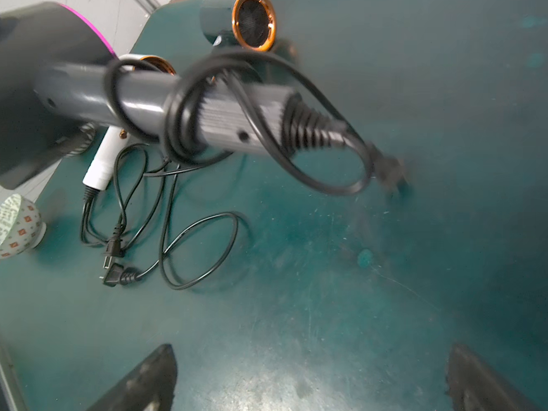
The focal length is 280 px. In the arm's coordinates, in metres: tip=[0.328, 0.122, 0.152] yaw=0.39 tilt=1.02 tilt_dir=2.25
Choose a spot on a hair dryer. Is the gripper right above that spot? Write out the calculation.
Hair dryer: pixel (0, 103)
Going straight down, the gripper lands at: (387, 363)
Offset right in the image: about -0.166 m
Offset up in the image: about 0.120 m
Image right, in the arm's axes = (cos(yaw), sin(yaw)) = (cos(0.39), sin(0.39)) = (0.925, 0.380)
Image up, in the arm's axes = (-sin(yaw), cos(yaw)) = (-0.380, 0.925)
Move = offset right * image right + offset up * image up = -0.166 * (0.925, 0.380) + 0.120 * (-0.380, 0.925) = (-0.199, 0.048) m
New position = tip + move = (0.328, 0.122) + (-0.199, 0.048) = (0.129, 0.170) m
Length of the move = sqrt((-0.199)^2 + 0.048^2) = 0.205 m
Lined up (within 0.02 m)? 0.205 >= 0.02, so no
